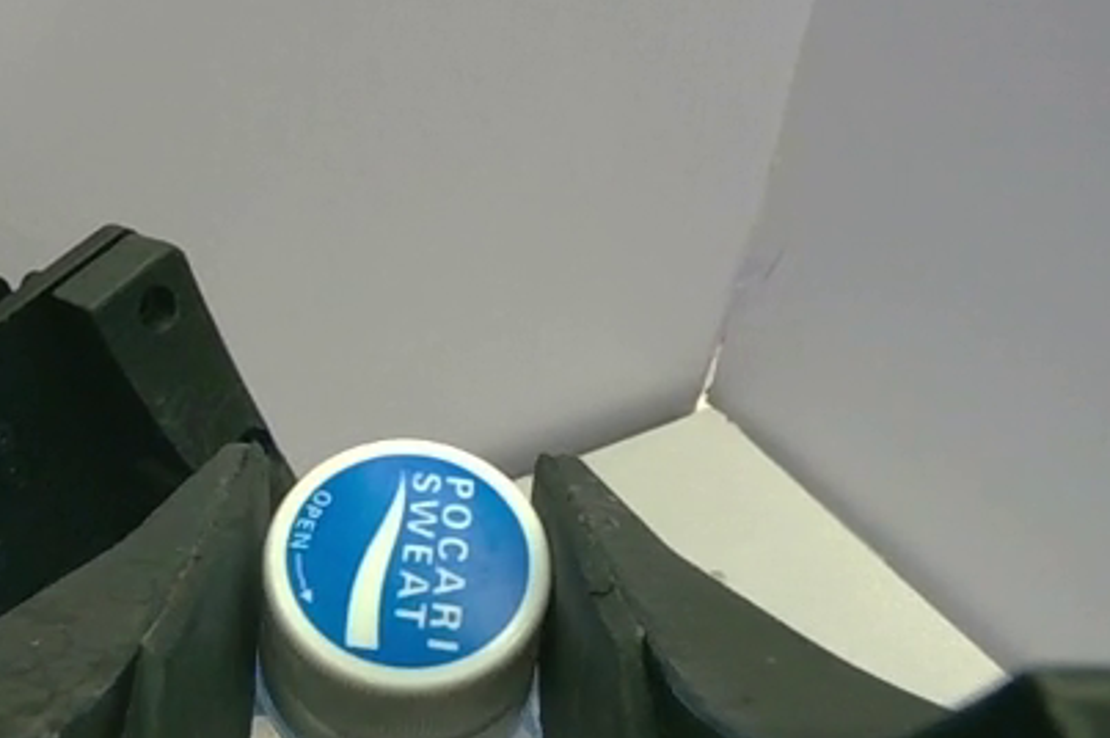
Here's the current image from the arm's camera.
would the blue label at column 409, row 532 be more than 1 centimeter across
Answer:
Yes
